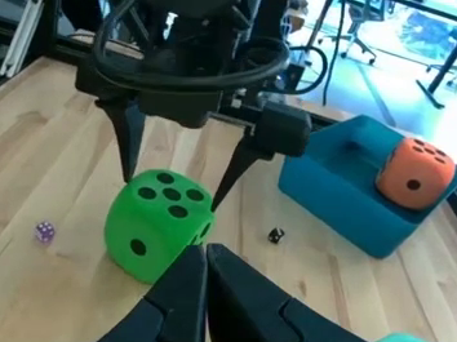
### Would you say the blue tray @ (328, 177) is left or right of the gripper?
right

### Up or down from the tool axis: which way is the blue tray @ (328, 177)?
down

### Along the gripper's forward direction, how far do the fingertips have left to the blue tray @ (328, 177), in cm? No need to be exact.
39 cm

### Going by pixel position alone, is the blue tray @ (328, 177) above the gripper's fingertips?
yes

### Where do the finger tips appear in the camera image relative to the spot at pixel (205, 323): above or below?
above

